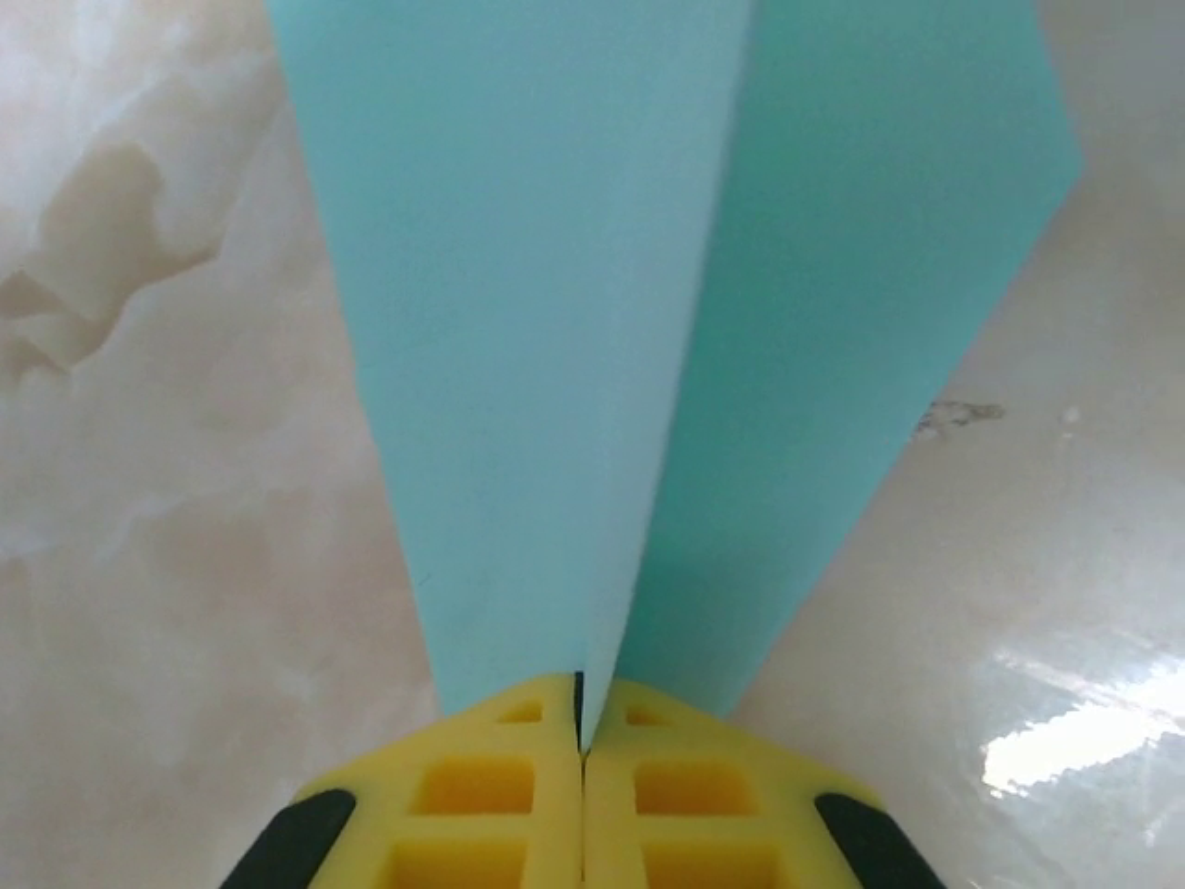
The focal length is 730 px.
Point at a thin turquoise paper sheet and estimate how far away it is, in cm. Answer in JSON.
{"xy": [521, 158], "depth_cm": 10.1}
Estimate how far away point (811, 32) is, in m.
0.091
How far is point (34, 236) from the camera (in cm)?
12.0
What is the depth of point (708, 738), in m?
0.074
